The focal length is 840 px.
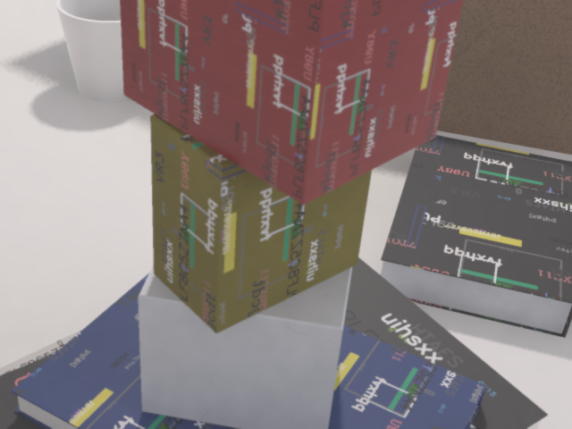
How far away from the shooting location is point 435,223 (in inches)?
23.07

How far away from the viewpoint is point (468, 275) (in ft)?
1.773

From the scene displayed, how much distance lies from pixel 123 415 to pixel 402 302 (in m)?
0.173

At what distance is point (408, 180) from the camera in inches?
24.81

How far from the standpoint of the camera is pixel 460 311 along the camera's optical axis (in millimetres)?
554

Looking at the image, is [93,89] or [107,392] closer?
[107,392]

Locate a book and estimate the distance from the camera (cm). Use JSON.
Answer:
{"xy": [487, 234], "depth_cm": 58.0}

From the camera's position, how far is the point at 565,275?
548 mm

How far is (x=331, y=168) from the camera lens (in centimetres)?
26.0

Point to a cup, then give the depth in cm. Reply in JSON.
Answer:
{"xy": [95, 46], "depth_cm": 71.8}

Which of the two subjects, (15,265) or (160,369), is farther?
(15,265)

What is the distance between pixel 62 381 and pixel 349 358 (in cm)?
13.5

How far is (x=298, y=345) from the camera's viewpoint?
333 millimetres

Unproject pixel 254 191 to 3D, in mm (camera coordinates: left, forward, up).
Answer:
(11, 290, 8)

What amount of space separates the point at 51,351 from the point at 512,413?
0.243m

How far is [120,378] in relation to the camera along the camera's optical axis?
38.6cm

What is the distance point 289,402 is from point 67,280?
0.250 meters

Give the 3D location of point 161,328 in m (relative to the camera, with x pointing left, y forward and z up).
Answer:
(0.051, 0.340, -0.046)
